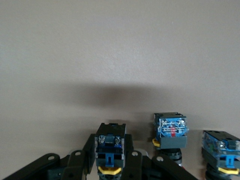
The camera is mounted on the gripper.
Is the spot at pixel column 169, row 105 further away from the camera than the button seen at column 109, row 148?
Yep.

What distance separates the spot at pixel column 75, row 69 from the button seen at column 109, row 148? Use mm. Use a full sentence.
As the crow flies, the spot at pixel column 75, row 69 to the button seen at column 109, row 148 is 117mm.

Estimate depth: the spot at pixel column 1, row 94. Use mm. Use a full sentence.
The spot at pixel column 1, row 94 lies at roughly 206mm from the camera.

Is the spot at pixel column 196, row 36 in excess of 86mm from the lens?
Yep.

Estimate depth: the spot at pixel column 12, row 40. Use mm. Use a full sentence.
The spot at pixel column 12, row 40 sits 198mm from the camera.

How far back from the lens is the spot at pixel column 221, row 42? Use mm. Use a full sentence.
Looking through the camera, the spot at pixel column 221, row 42 is about 191mm away.

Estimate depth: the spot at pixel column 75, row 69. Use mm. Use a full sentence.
The distance between the camera and the spot at pixel column 75, row 69 comes out to 199mm.

